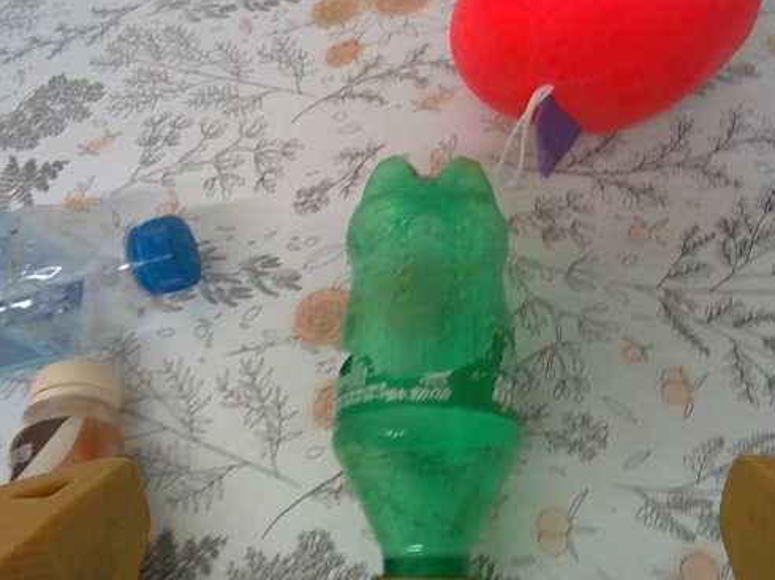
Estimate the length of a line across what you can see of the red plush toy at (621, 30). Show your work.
Real span ≈ 12.0 cm
Opposite edges: (451, 30), (752, 30)
Apparent span = 752 − 451 = 301 px
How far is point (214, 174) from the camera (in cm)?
31.9
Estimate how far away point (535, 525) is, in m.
0.215
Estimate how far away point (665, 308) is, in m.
0.247
